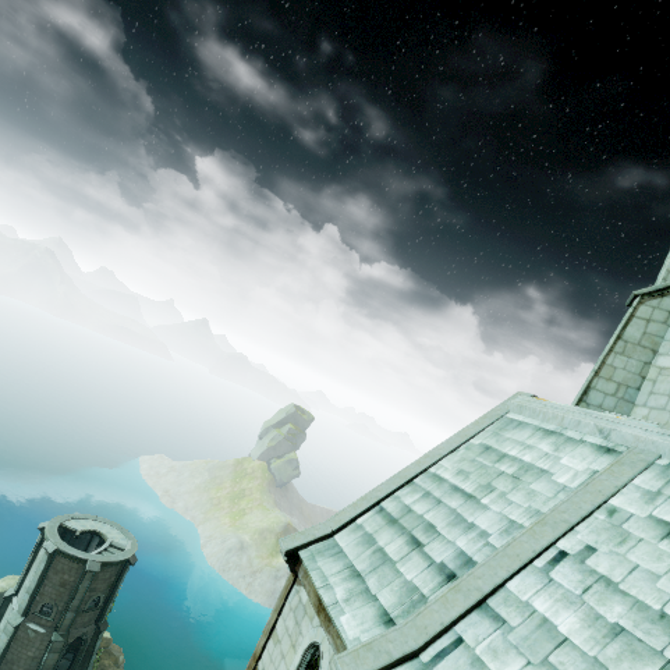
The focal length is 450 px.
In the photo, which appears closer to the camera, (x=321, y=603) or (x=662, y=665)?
(x=662, y=665)

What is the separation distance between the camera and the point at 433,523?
9130mm

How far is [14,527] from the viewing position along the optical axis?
65698mm

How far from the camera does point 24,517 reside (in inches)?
2673

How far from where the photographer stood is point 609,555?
265 inches

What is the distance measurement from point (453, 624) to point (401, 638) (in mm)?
853

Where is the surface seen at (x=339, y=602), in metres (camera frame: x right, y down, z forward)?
(0.08, 5.11, 8.03)

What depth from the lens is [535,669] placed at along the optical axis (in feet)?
18.5

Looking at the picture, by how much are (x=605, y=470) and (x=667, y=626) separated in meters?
3.22

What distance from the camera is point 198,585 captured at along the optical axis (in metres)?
63.4

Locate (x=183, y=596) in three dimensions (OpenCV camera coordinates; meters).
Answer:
(-22.07, 38.28, 61.10)

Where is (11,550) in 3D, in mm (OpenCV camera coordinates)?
(-46394, 31226, 60532)

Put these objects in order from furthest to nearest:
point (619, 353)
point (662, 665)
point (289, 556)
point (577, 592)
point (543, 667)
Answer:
point (619, 353), point (289, 556), point (577, 592), point (543, 667), point (662, 665)

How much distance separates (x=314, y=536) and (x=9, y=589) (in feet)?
117

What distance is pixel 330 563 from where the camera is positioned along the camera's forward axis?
9244 millimetres

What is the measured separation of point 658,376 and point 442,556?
23.7 feet

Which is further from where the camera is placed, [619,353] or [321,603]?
[619,353]

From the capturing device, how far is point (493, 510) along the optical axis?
871 centimetres

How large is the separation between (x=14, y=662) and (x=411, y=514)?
36424 mm

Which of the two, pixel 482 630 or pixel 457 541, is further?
pixel 457 541

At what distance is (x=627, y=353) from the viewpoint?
37.8ft

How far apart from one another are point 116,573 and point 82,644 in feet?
18.7

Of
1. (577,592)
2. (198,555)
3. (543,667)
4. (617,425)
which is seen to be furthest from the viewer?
(198,555)
